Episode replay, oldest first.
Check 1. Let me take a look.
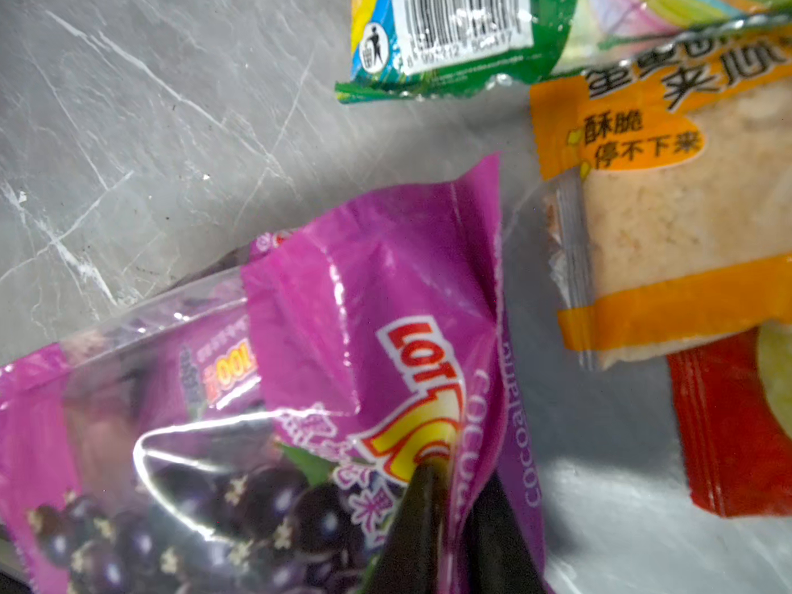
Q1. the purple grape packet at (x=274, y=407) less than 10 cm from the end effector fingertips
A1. yes

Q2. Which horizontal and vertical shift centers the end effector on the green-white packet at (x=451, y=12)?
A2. right: 0.1 cm; up: 9.7 cm

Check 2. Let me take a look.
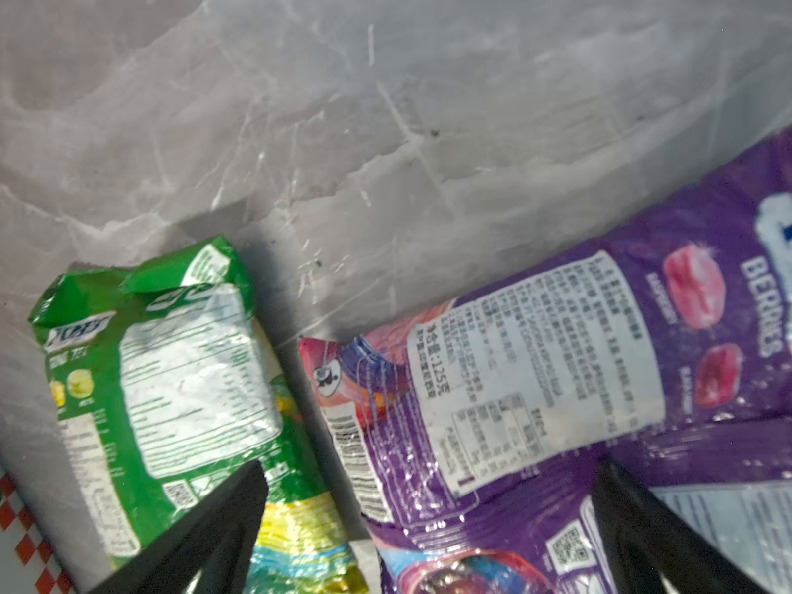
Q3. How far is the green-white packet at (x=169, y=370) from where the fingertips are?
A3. around 10.0 cm

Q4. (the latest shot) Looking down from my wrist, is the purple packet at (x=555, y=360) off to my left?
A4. no

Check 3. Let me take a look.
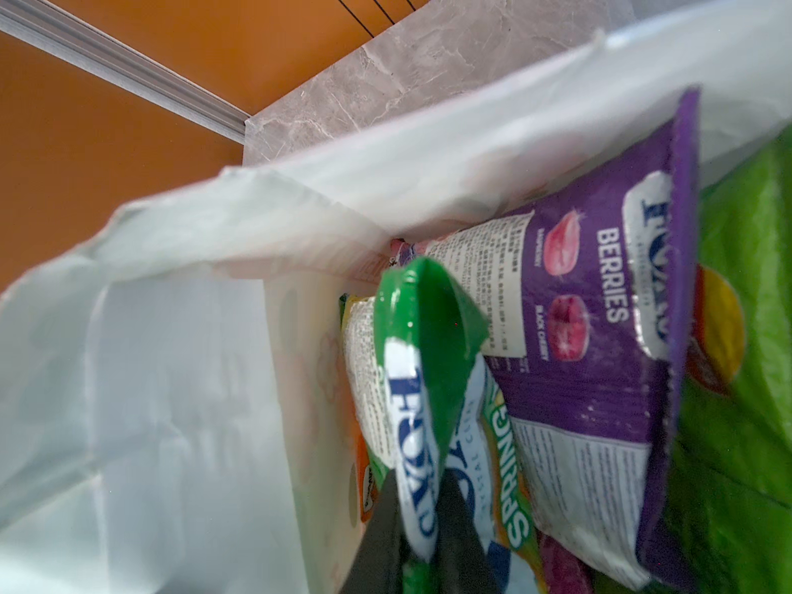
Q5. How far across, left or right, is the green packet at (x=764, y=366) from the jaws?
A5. right: 7.5 cm

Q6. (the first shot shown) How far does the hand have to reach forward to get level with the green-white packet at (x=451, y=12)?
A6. around 5.2 cm

